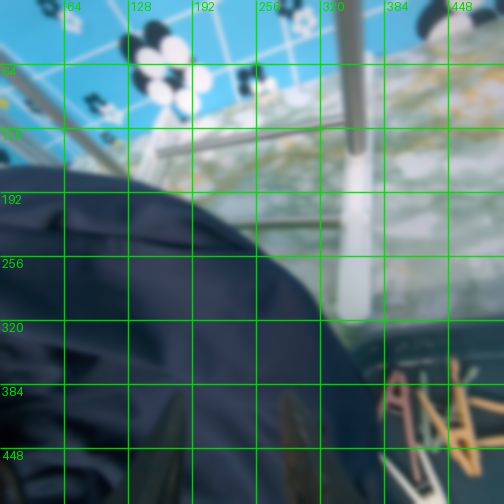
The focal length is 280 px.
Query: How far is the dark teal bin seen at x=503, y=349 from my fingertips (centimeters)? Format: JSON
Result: {"value_cm": 28.4}
